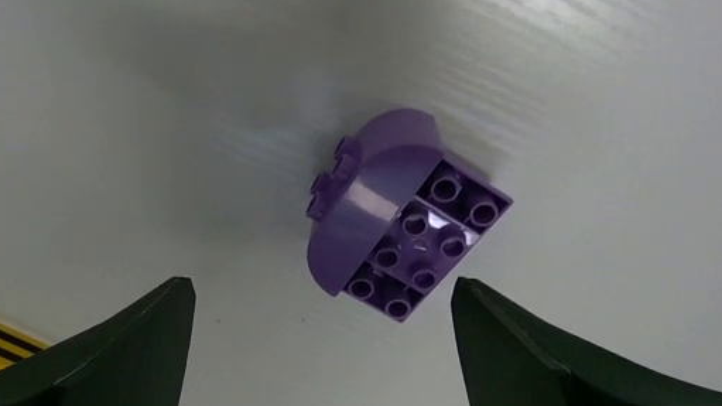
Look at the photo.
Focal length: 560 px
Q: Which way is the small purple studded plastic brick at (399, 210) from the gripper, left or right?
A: right
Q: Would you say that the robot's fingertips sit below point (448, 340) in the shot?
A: no
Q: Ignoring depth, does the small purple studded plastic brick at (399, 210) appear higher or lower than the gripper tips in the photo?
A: higher
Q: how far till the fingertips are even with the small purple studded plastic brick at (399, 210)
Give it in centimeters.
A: approximately 3.0cm
